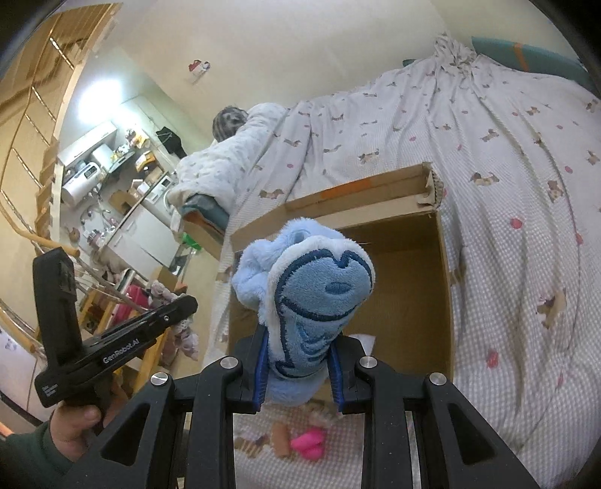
[request] Work out how far the spot at (325,348) is from the camera's viewpoint.
[reply] 0.09m
[request] Report the depth value at the spot at (302,92).
[reply] 1.32m
[request] What's the 3D distance the spot at (222,164) to the spot at (325,348)?
[reply] 0.79m
[request] What depth does the camera see the spot at (128,287) at?
[reply] 1.75m
